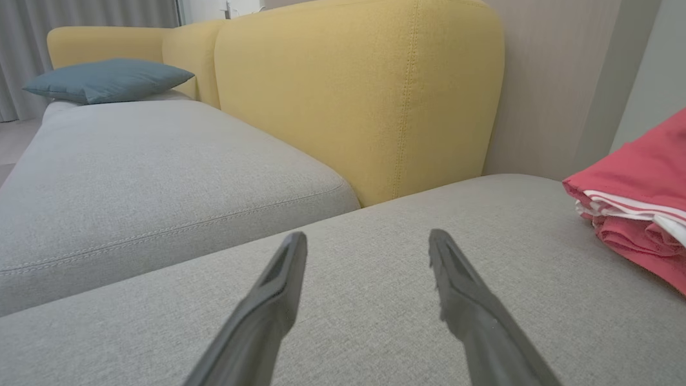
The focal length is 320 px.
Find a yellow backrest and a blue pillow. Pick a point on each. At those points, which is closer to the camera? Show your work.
Yellow backrest: at (361, 74), depth ≈ 58.4 cm
Blue pillow: at (115, 81), depth ≈ 119.9 cm
Depths: 58.4 < 119.9
Closer to the camera: yellow backrest
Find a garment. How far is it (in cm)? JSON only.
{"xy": [677, 195], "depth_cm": 27.2}
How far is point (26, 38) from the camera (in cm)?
231.1
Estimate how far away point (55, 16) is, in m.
2.370
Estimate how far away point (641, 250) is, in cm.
29.0
